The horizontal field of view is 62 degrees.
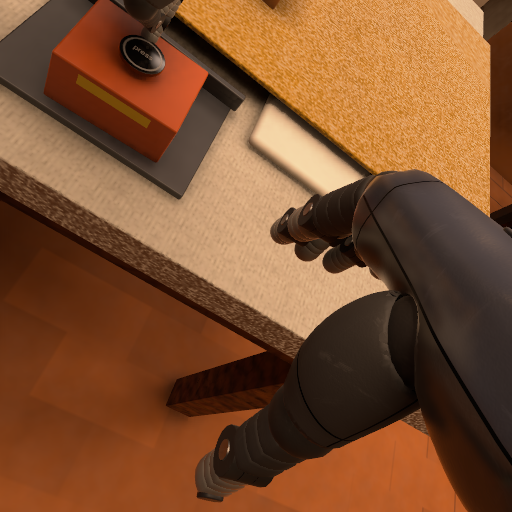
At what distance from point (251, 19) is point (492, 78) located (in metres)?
2.090

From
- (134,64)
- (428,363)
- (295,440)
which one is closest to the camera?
(428,363)

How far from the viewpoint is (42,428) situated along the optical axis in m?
0.893

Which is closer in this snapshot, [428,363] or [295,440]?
[428,363]

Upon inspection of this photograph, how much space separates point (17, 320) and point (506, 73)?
90.57 inches

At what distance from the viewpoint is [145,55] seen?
328 millimetres

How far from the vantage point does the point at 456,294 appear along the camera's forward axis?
0.084 meters

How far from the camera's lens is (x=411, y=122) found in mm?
584

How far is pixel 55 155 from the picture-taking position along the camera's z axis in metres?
0.331

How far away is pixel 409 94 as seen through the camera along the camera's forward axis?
23.99 inches

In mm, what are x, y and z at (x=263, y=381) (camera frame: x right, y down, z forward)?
(12, 206, 702)

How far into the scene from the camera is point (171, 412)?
104.3 cm

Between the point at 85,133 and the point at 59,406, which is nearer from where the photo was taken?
the point at 85,133

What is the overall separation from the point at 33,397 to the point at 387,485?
3.422 ft

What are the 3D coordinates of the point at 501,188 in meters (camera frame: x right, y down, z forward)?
(1.413, -0.388, 2.463)

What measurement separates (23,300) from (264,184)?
760mm

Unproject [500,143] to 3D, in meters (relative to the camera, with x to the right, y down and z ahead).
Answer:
(1.347, -0.620, 2.359)

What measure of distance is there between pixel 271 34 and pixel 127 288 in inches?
30.52

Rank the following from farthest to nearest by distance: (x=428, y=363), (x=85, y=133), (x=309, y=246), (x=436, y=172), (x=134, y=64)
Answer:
1. (x=436, y=172)
2. (x=85, y=133)
3. (x=134, y=64)
4. (x=309, y=246)
5. (x=428, y=363)

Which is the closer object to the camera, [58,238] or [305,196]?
[305,196]

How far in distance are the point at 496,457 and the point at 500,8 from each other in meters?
2.564

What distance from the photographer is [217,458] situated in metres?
0.147

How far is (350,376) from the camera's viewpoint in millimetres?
98
